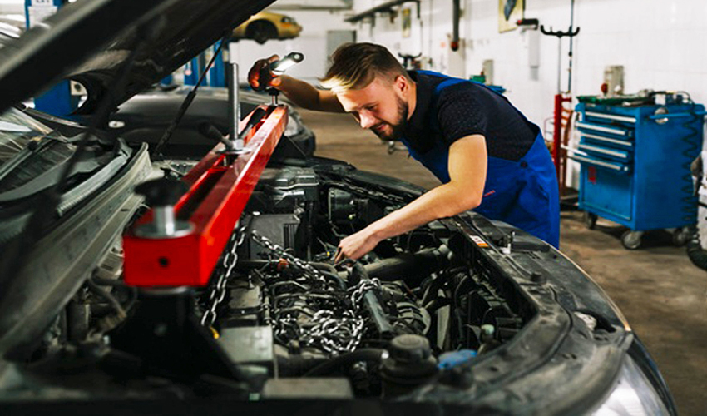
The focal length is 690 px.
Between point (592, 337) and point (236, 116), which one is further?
point (236, 116)

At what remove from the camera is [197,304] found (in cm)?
159

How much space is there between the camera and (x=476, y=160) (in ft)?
6.79

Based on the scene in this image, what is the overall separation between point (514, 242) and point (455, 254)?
0.78 ft

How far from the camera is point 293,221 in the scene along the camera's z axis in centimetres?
221

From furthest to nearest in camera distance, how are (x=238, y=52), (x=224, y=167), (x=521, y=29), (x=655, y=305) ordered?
(x=238, y=52)
(x=521, y=29)
(x=655, y=305)
(x=224, y=167)

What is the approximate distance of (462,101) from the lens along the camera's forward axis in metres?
2.28

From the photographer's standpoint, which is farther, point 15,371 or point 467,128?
point 467,128

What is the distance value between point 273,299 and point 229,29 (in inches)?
33.9

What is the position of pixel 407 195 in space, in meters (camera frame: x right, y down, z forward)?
(0.20, -0.05, 2.61)

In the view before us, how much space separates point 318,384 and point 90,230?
750 mm

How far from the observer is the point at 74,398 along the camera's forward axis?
1018 millimetres

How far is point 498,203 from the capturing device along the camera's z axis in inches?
105

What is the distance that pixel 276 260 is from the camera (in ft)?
6.52

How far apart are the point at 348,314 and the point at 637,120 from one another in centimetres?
352

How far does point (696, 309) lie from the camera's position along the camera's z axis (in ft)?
12.0

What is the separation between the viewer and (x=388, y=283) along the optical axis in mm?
2191

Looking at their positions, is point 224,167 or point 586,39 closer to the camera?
point 224,167

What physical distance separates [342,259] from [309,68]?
18.4 m

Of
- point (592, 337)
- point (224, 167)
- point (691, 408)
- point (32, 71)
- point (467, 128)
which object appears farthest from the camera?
point (691, 408)

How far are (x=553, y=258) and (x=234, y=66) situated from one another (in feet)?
3.32

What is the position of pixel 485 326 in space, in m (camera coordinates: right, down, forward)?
(0.28, 0.26, 1.48)

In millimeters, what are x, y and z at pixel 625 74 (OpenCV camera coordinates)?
(2189, -1076, 5539)
